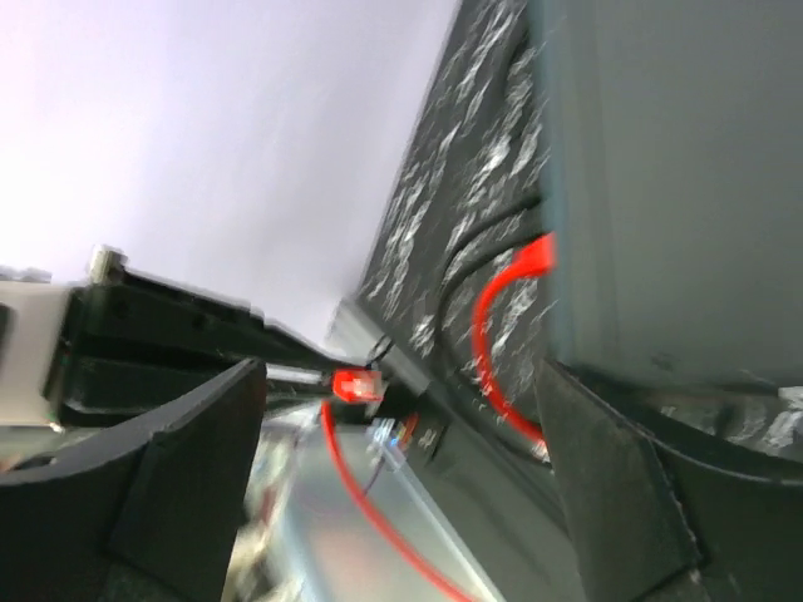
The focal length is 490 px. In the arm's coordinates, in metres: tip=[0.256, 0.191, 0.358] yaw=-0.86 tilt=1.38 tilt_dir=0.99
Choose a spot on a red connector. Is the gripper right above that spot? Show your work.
Red connector: at (533, 260)
Spot straight below the gripper: right of the image
Gap right in the image ≈ 0.009 m (measured parallel to the ground, though from here the point appears left of the landing spot)
Gap up in the image ≈ 0.049 m
Image right, in the arm's axes = (cos(yaw), sin(yaw)) = (cos(-0.86), sin(-0.86)) = (0.652, -0.758)
Image up, in the arm's axes = (-sin(yaw), cos(yaw)) = (0.758, 0.652)
Move = gap right · image right + gap up · image up = 0.009 · (0.652, -0.758) + 0.049 · (0.758, 0.652) = (0.043, 0.025) m
Target = tip + move = (0.256, 0.191) + (0.043, 0.025) = (0.299, 0.216) m
Distance to move = √(0.043² + 0.025²) = 0.050 m
Lined up (within 0.02 m)? 0.050 ≥ 0.02, so no
